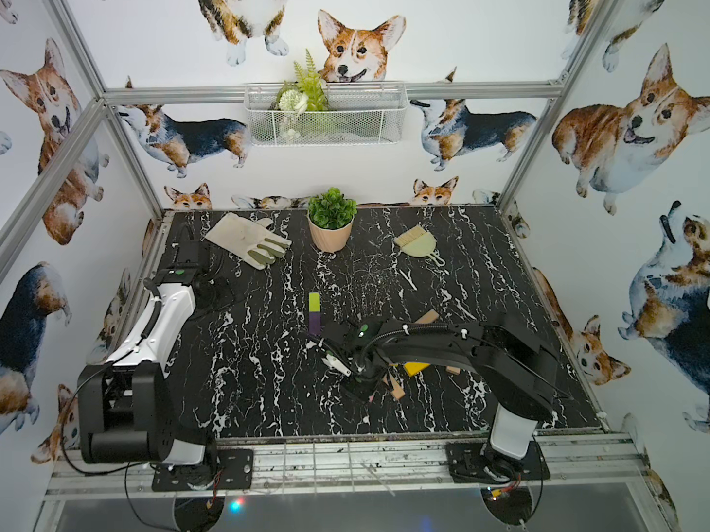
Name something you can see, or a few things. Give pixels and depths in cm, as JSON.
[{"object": "green dustpan brush", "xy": [419, 242], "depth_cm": 114.5}, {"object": "potted green plant", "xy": [331, 215], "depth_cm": 103.6}]
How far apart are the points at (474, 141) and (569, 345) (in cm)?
62.8
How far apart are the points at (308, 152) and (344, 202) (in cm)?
21.0
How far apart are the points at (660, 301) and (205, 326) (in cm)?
101.2
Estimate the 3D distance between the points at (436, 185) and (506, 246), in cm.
29.2
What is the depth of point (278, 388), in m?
0.862
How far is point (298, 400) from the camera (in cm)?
84.5
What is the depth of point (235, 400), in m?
0.843
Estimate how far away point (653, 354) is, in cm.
72.2
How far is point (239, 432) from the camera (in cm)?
80.6
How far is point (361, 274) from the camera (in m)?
1.074
